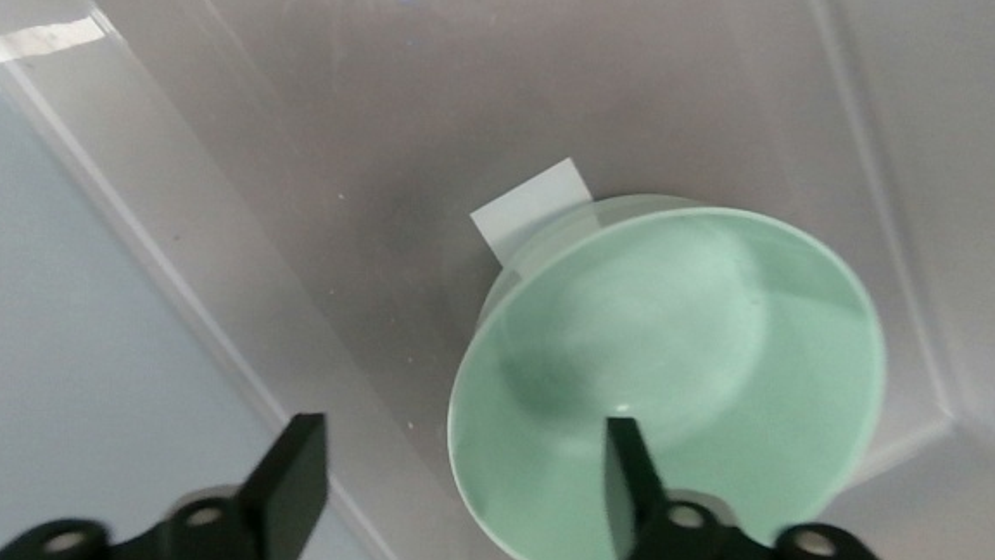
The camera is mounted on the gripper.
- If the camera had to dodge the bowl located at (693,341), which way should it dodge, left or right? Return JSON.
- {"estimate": "left"}
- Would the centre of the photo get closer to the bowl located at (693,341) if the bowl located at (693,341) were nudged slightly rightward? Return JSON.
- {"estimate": "no"}
